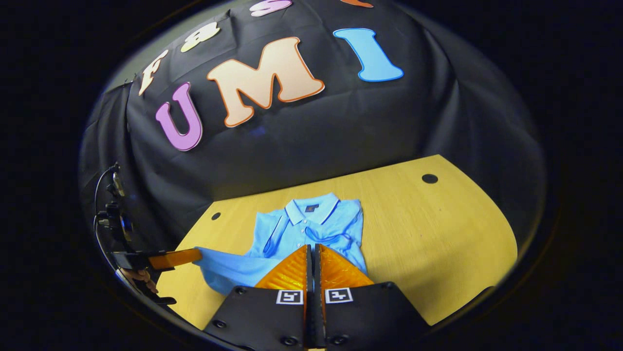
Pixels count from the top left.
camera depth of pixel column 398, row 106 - 396 mm
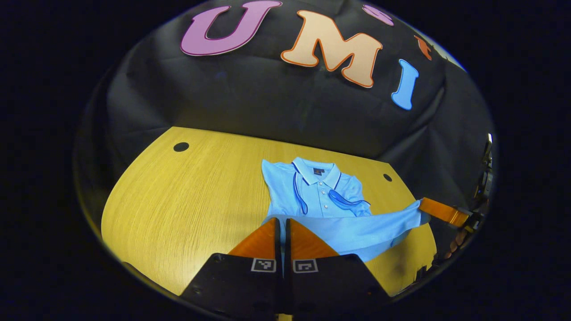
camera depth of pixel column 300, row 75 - 340 mm
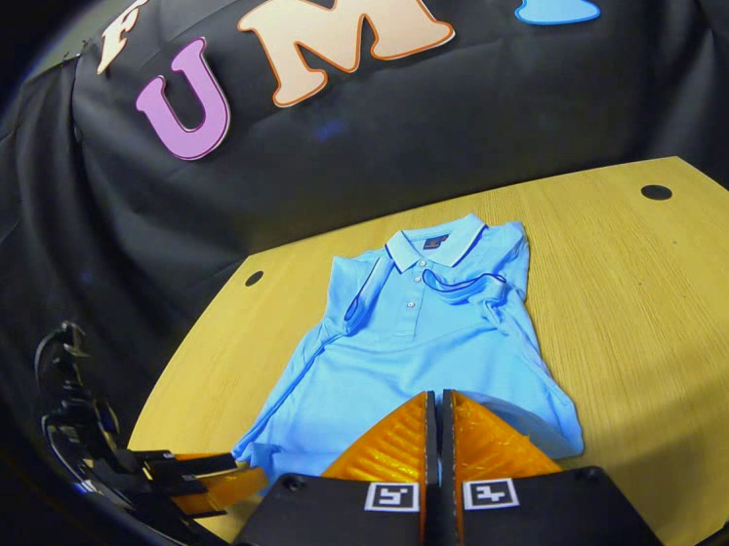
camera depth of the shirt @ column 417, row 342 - 332 mm
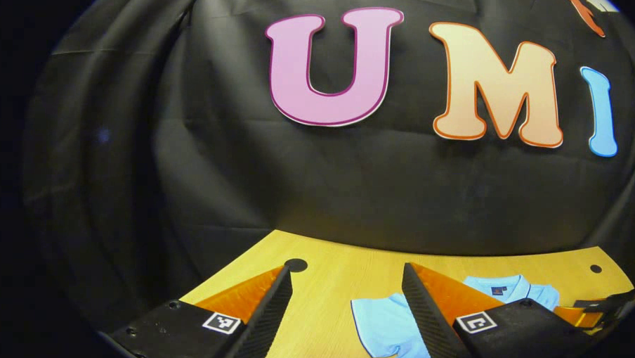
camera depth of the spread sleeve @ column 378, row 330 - 261 mm
